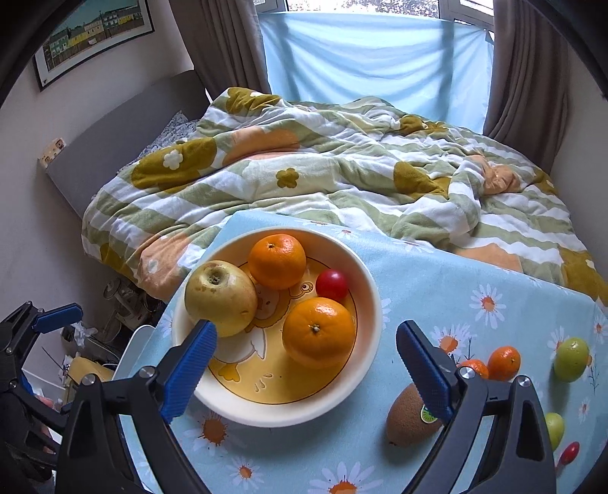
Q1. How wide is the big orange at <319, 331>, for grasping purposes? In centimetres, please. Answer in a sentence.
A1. To fit around the big orange at <319, 331>, the fingers should spread 5.7 cm.

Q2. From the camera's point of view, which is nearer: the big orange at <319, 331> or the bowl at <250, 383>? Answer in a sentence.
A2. In the depth comparison of the big orange at <319, 331> and the bowl at <250, 383>, the closer one is the big orange.

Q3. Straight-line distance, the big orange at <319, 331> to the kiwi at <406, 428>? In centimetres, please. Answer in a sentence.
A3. A string stretched from the big orange at <319, 331> to the kiwi at <406, 428> would measure 10.5 cm.

